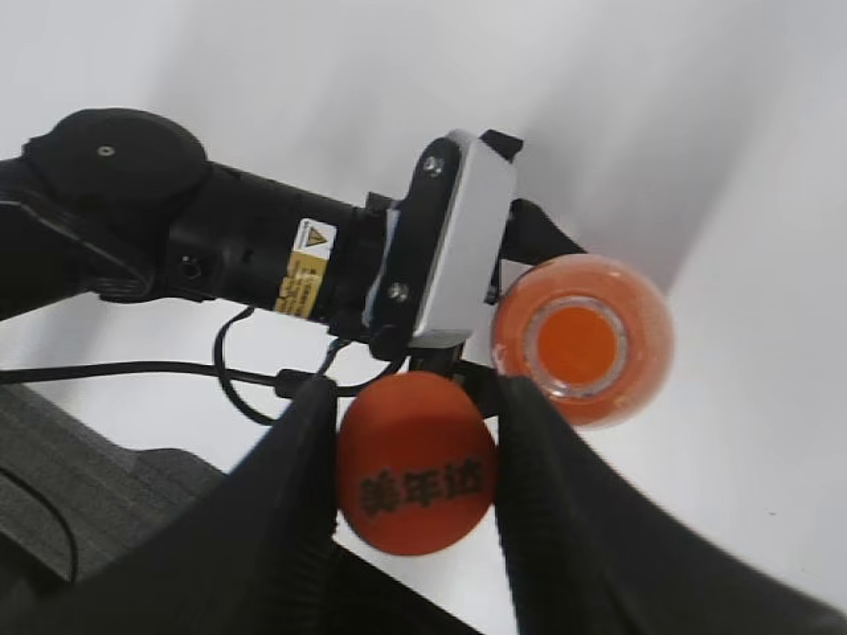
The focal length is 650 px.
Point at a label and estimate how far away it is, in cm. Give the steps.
Location: (315, 237)
Endpoints: (291, 316), (320, 222)
Span in the image = sqrt((320 - 291)**2 + (316 - 222)**2) = 98 px
Physical span ~ 4.3 cm
Depth = focal length * physical span / span in the image = 650 * 4.3 / 98 = 28.5 cm
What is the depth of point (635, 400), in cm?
20.5
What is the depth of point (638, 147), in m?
0.39
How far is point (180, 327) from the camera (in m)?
0.48
